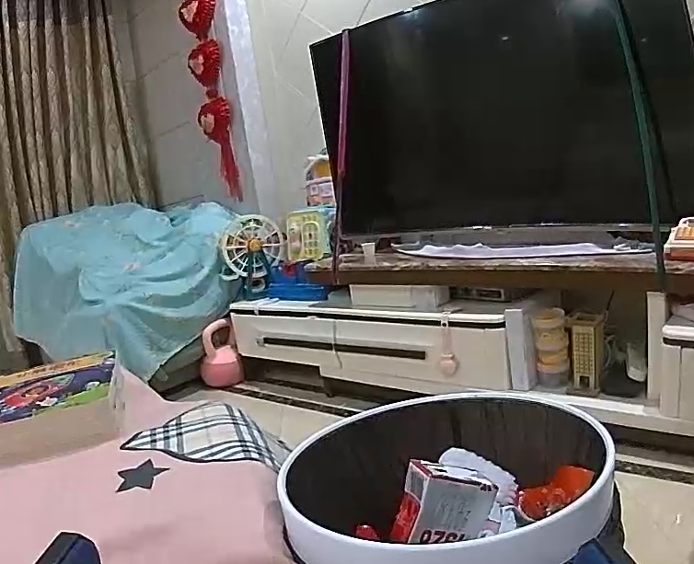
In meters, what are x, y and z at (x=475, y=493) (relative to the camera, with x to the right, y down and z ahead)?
(0.074, 0.118, 0.298)

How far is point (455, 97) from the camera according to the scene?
5.018 feet

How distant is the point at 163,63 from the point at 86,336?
1554 millimetres

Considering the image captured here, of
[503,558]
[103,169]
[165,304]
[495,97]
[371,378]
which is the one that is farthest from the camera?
[103,169]

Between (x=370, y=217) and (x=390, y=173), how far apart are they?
162 mm

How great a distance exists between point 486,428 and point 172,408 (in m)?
0.352

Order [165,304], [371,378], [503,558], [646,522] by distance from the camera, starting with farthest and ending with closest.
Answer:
[165,304] > [371,378] > [646,522] > [503,558]

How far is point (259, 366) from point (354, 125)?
98.0 cm

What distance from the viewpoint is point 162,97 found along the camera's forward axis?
2.811 m

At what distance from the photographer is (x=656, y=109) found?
116.0cm

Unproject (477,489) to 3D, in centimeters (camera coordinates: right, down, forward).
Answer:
(7.5, 11.5, 29.8)

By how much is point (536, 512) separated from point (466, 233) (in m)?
1.370

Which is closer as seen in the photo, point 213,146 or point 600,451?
point 600,451

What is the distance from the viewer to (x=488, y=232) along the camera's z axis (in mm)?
1586

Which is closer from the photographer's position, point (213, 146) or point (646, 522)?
point (646, 522)

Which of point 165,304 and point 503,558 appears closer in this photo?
point 503,558

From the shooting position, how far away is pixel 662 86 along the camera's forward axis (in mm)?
1137

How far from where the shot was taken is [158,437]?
1.572 feet

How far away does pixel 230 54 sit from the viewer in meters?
2.248

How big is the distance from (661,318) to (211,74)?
1.995m

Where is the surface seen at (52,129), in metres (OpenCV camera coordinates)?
(-1.491, -0.839, 2.567)

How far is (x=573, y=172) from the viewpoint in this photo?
1351mm

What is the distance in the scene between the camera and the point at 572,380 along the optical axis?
1351 millimetres
